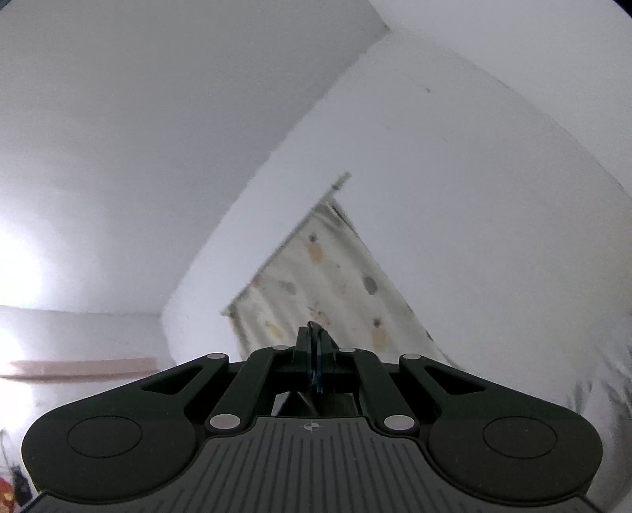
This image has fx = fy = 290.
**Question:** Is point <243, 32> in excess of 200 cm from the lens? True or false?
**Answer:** false

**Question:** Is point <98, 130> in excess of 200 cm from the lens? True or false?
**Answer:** false

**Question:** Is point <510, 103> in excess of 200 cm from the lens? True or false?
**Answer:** false

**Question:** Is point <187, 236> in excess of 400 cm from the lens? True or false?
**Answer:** false

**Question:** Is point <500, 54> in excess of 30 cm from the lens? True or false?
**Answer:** true

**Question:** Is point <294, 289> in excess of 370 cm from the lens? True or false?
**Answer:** false

